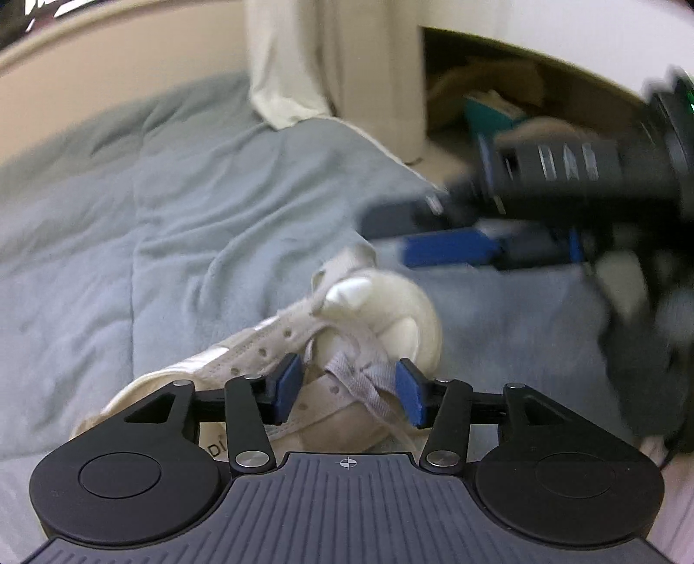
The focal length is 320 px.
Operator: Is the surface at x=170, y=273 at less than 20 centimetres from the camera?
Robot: no
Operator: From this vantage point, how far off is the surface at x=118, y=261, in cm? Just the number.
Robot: 29.7
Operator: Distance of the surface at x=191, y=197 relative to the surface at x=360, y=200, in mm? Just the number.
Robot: 216
